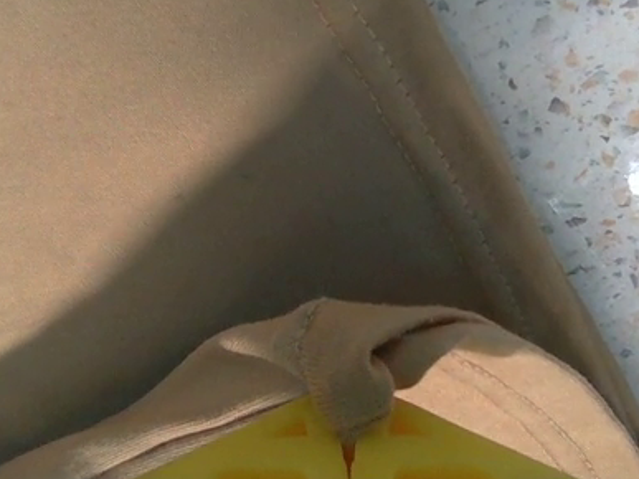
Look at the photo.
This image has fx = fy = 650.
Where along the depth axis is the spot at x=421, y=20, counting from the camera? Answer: 10.7 cm.
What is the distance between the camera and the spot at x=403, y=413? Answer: 8.4 cm.
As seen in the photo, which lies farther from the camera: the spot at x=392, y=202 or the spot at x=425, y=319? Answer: The spot at x=392, y=202.
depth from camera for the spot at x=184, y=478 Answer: 7.0 cm.
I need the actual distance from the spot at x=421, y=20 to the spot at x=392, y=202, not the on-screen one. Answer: 3.5 cm.
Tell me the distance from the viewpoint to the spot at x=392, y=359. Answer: 9.2 cm.
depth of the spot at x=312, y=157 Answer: 12.3 cm.
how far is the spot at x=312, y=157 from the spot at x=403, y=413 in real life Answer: 5.6 cm.
